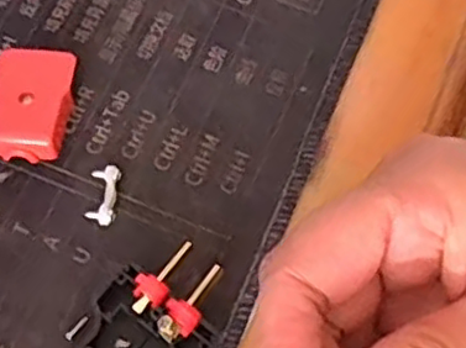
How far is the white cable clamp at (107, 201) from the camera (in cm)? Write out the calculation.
Edges: (110, 164), (99, 226)
Physical size ≈ 2.2 cm
Apparent size = √((110 − 99)² + (226 − 164)²) = 63 px
Focal length ≈ 760 px
Distance from the camera = focal length × physical size ÷ apparent size = 760 × 2.2 ÷ 63 = 26.5 cm
